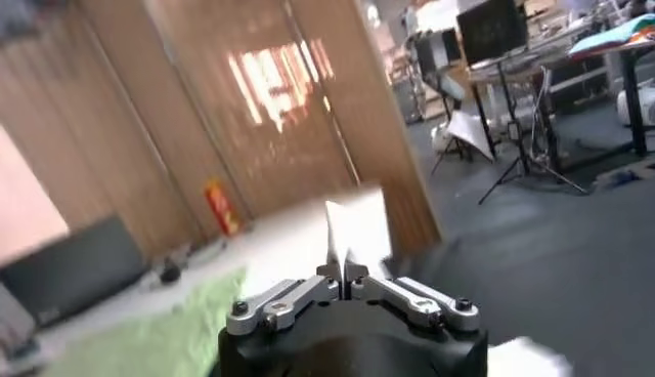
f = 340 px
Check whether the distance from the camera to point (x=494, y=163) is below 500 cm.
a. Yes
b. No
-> a
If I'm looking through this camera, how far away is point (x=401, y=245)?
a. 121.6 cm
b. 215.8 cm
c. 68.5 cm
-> a
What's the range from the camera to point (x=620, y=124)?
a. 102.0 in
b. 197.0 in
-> a
